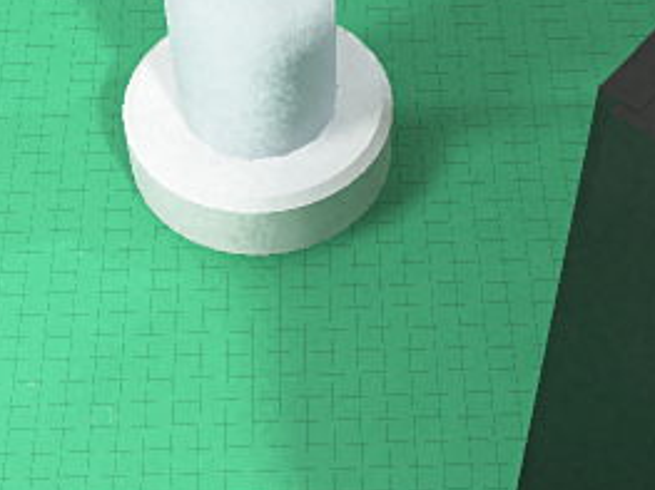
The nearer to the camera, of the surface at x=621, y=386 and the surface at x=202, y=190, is the surface at x=621, y=386.
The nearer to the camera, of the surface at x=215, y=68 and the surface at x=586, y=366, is the surface at x=586, y=366.
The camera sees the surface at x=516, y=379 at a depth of 56 cm.
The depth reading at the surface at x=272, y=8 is 51 cm.
